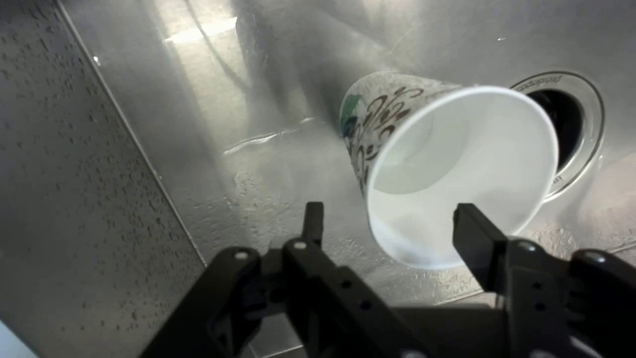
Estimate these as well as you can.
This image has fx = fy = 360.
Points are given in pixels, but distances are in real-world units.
Question: what is distance between pixel (499, 94) and pixel (212, 276)
Answer: 122 mm

Question: the depth at pixel (499, 94)?
Answer: 141 mm

Question: If I drew a straight line from pixel (361, 94) to pixel (357, 197), how long would it be?
Answer: 95 mm

